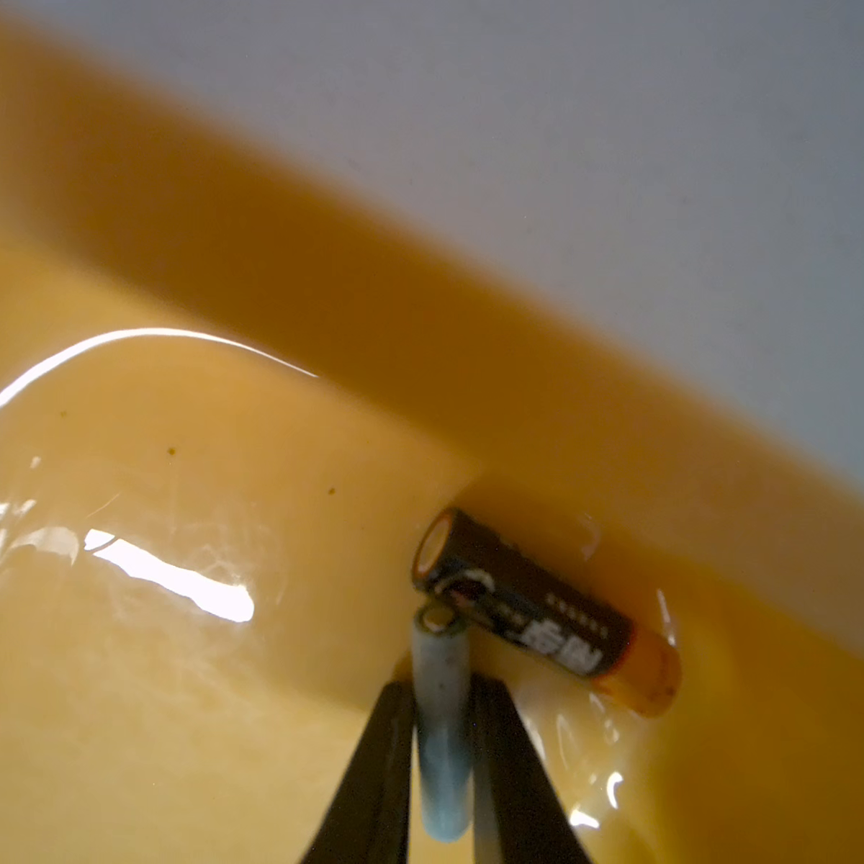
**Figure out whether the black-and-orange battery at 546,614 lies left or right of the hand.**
right

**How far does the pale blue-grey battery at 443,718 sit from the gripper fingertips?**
1.1 cm

